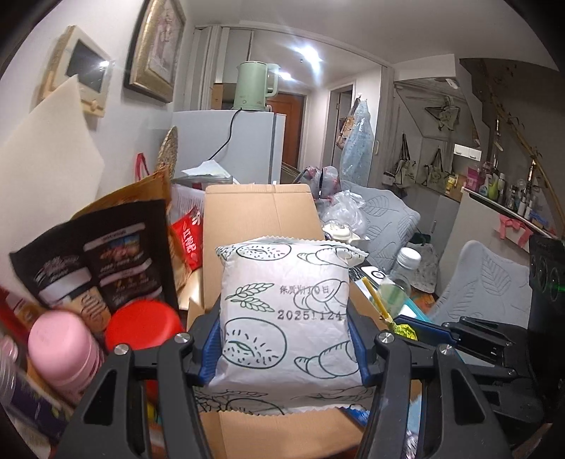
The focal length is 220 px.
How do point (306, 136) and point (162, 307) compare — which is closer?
point (162, 307)

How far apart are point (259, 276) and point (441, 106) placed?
2741 millimetres

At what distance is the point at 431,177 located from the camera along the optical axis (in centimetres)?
194.0

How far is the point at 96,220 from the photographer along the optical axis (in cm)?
17.4

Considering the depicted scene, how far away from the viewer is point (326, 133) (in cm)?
284.0

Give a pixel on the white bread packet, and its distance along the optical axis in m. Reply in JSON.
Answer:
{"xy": [286, 311], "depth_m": 0.080}

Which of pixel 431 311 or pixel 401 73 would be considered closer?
pixel 431 311

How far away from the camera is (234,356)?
0.069 metres

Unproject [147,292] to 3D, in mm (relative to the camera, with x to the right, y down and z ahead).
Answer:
(-185, 74, 251)

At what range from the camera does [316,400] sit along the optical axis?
0.067 metres

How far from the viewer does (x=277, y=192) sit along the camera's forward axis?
448 mm

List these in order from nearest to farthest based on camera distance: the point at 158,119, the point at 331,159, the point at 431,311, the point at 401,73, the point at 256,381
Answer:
the point at 256,381, the point at 431,311, the point at 158,119, the point at 401,73, the point at 331,159

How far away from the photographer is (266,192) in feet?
1.447

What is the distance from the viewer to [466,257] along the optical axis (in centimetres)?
43.7

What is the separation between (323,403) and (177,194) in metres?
0.505

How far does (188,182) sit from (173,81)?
70.8cm

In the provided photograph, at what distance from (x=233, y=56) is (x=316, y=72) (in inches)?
61.41

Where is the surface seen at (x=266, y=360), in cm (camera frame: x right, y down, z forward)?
(-0.5, 4.3, 6.8)
